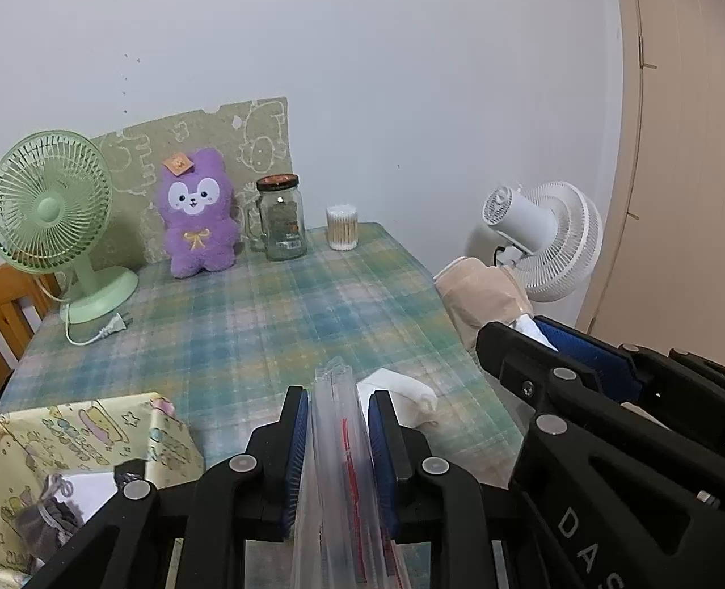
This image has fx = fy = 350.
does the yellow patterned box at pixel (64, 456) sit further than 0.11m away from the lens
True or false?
True.

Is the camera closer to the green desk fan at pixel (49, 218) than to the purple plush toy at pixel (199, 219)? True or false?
True.

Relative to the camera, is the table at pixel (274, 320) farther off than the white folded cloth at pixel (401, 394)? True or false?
True.

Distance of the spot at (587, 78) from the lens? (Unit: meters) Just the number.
0.740

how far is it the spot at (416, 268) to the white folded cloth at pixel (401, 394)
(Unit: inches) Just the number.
11.6

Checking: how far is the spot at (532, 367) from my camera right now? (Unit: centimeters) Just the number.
9.8

